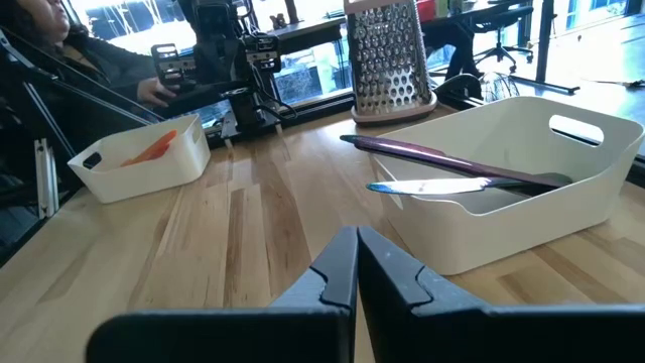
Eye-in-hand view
Identify the one closer to the camera: point (626, 303) or point (320, 248).
point (626, 303)

Quick one: depth of point (328, 253) in cm? Roughly is fine.
8

Give me the depth of point (581, 224). In cm, please. Roughly is fine.
27

Tell me the distance from the viewpoint to point (432, 276). In cm, please. Roughly is fine.
7

depth of point (379, 258)
In cm, please. Roughly is fine.
8

Range to point (344, 218) in cm? Roughly is fine.
37

